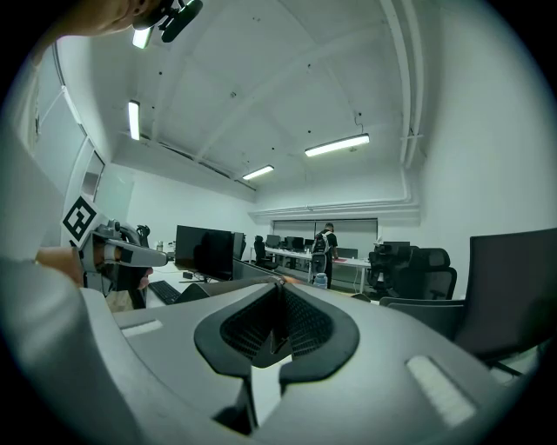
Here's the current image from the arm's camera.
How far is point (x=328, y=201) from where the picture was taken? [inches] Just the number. 137.7
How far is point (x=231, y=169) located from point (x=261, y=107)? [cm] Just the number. 280.2
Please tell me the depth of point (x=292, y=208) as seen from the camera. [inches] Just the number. 150.9
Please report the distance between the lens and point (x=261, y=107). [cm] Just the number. 200.8
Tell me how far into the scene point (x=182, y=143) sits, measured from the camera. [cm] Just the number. 303.5
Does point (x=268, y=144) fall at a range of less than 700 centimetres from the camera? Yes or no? Yes
